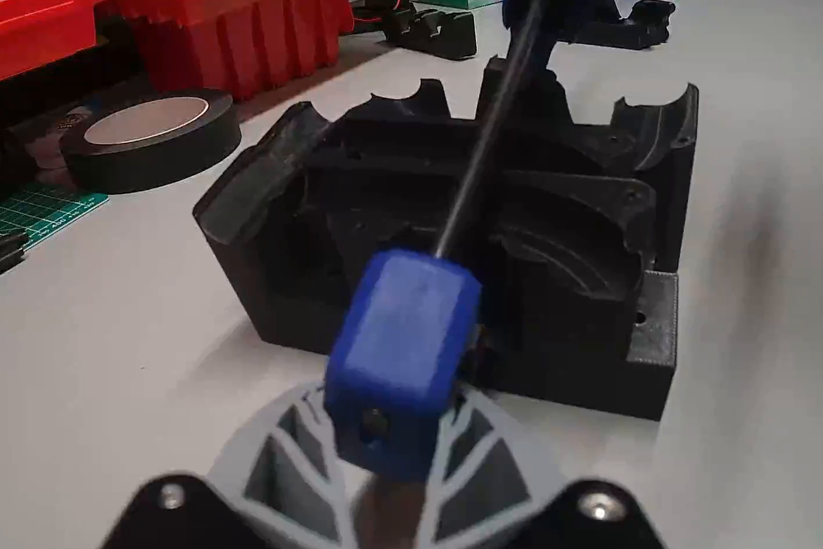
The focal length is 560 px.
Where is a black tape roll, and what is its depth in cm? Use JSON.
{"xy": [160, 140], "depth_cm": 31.3}
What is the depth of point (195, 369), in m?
0.188
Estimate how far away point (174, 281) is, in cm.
23.5
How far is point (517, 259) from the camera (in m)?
0.137
